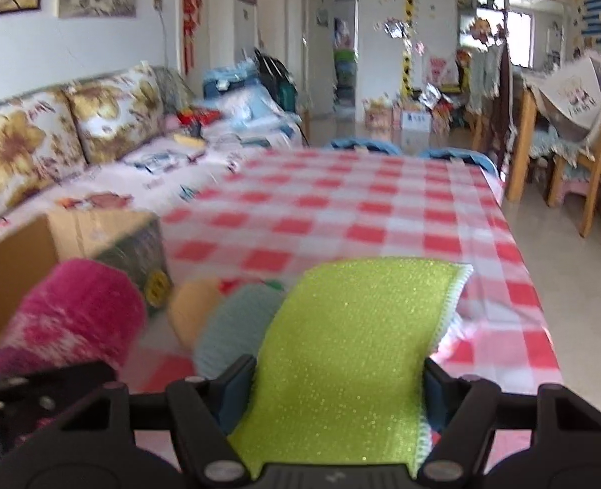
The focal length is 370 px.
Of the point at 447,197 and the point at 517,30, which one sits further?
the point at 517,30

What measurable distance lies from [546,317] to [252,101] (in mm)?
1526

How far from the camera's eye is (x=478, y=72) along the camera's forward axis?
1987 mm

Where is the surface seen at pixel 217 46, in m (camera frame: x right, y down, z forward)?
(-0.669, -1.538, 2.560)

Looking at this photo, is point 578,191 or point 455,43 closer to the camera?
point 578,191

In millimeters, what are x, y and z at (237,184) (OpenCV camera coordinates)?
(-120, -113, 696)

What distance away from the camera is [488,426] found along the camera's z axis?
6.4 cm

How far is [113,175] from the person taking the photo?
1104 mm

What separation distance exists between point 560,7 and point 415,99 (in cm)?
255.4

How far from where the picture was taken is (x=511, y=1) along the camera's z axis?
335.6cm

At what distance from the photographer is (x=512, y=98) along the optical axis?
5.341ft

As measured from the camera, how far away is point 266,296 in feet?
0.754

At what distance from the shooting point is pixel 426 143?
3.224 m

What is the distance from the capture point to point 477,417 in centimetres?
6.7

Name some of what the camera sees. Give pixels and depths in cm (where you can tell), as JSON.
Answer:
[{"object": "flowered sofa", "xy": [63, 139], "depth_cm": 99.8}, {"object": "tan plush", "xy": [195, 304], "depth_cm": 26.8}, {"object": "pink roll", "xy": [73, 314]}, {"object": "lime green sponge cloth", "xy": [362, 324]}]

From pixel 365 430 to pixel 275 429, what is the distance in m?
0.027

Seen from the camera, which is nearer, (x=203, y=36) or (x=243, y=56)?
(x=203, y=36)

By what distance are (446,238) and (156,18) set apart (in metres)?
1.996
